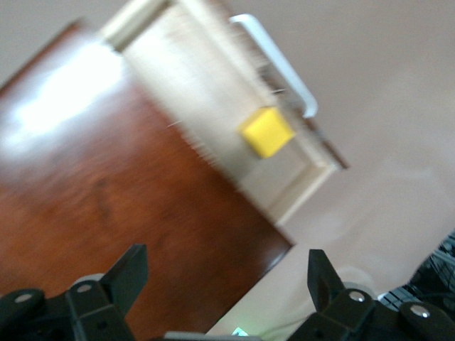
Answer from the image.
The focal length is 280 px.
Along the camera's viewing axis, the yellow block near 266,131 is 405 millimetres out.
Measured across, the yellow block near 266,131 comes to 64 millimetres.
